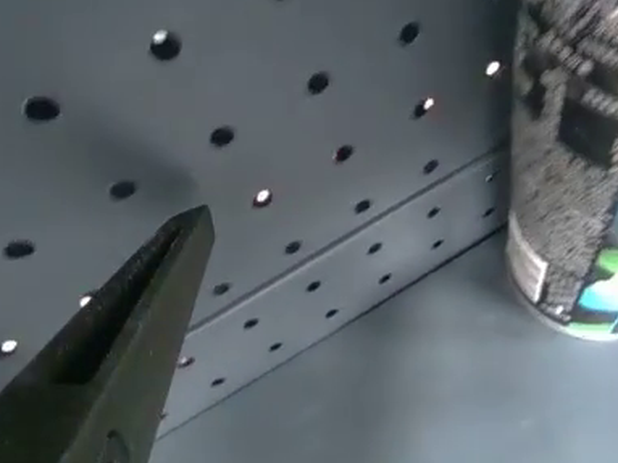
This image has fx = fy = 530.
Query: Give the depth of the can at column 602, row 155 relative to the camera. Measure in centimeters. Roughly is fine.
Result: It's roughly 12 cm from the lens.
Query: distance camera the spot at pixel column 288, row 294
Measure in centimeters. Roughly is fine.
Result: Roughly 18 cm from the viewpoint.
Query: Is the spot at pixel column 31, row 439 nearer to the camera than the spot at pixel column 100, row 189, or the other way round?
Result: Pretty sure it's the spot at pixel column 31, row 439.
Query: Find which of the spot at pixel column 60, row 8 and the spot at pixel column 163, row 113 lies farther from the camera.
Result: The spot at pixel column 163, row 113, it's more distant.
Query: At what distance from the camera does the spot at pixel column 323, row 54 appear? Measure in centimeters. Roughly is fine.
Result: Depth: 12 cm.
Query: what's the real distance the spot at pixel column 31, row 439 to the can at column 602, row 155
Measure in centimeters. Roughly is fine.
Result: Looks like 12 cm.
